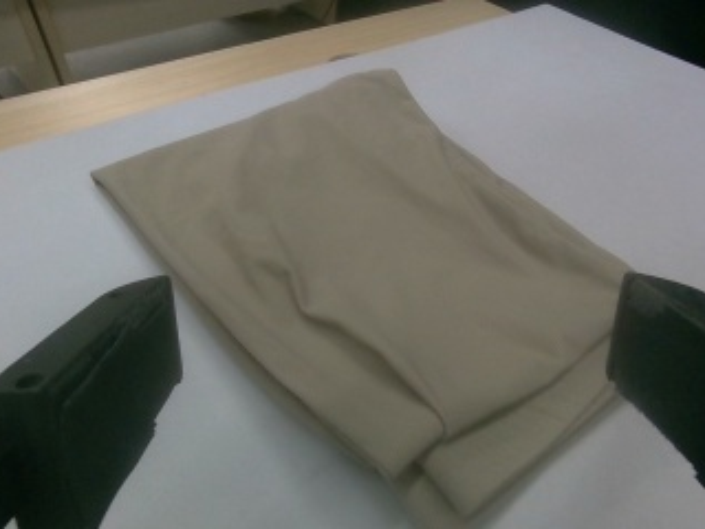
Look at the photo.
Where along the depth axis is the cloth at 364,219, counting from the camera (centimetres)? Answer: Roughly 23.6 centimetres from the viewpoint.
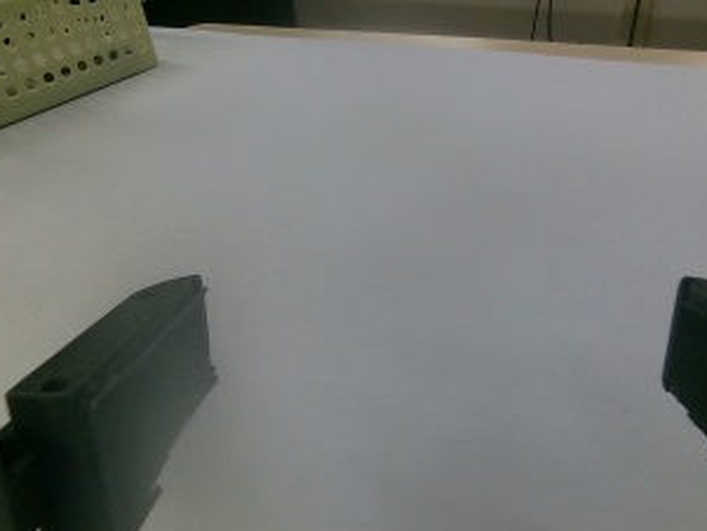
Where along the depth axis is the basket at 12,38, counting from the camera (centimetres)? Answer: Roughly 39.1 centimetres from the viewpoint.
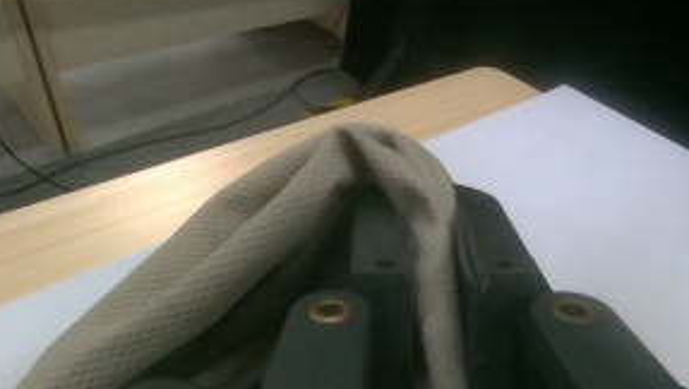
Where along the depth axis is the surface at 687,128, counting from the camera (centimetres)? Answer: Roughly 98.1 centimetres from the viewpoint.
